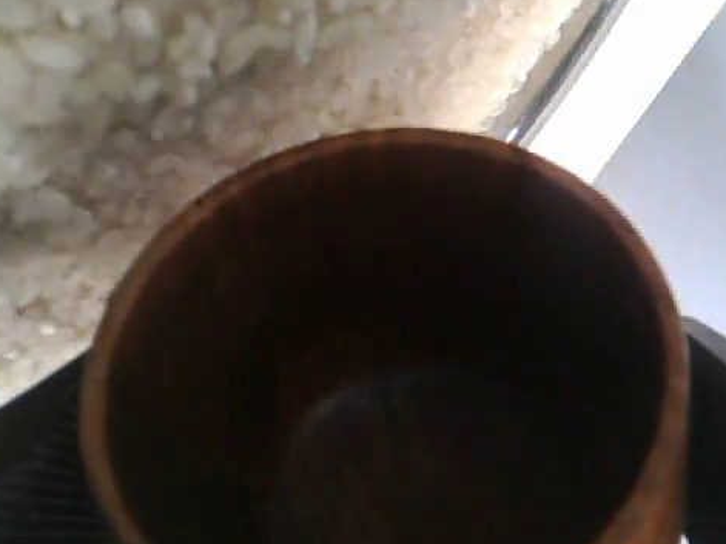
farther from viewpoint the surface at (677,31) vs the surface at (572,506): surface at (677,31)
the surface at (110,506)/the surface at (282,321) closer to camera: surface at (110,506)
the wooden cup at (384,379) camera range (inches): 5.5
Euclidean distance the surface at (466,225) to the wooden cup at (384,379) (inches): 1.5
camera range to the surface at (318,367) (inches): 5.3
